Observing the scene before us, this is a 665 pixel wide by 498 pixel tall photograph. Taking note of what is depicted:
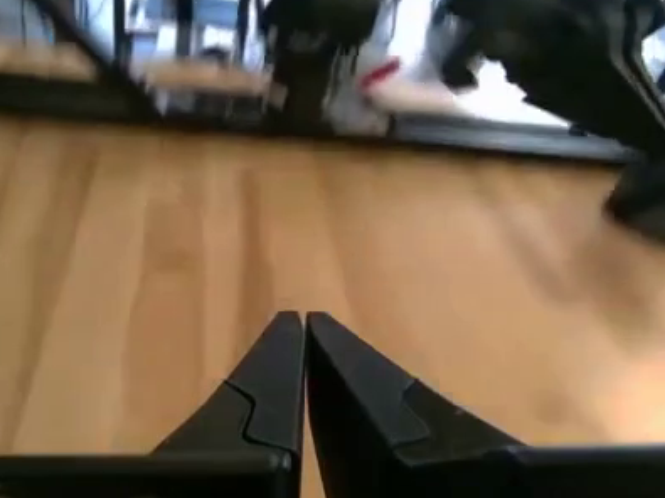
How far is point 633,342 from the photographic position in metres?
0.387

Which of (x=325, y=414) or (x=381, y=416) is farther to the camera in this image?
(x=325, y=414)

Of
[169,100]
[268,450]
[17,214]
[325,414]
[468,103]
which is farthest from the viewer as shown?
[468,103]

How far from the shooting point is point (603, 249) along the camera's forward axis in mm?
474

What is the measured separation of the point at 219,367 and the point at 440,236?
0.718 feet

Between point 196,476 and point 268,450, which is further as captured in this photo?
point 268,450

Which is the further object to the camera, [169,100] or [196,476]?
[169,100]

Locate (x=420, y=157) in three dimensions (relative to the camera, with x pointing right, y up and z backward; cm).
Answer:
(8.2, 8.8, -54.1)

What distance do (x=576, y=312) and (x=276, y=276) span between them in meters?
0.208

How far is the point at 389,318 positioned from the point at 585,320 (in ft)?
0.458

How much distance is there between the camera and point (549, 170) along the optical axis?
0.575 m

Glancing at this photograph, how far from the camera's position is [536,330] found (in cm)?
37.4

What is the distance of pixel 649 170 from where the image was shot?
0.492m

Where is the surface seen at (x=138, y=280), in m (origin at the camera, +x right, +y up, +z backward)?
(-0.120, -0.019, -0.328)

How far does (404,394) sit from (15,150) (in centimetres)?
44.0

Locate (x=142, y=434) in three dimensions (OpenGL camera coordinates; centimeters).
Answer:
(-9.0, -8.8, -25.0)

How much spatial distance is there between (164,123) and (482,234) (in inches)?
11.29

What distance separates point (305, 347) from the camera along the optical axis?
0.089m

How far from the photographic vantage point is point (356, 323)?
342 mm

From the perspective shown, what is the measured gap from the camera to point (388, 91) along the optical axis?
0.584 m

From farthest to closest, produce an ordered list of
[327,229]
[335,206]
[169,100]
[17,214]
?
[169,100] → [335,206] → [327,229] → [17,214]

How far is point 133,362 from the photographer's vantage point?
0.280 meters

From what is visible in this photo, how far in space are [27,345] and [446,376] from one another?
9.14 inches
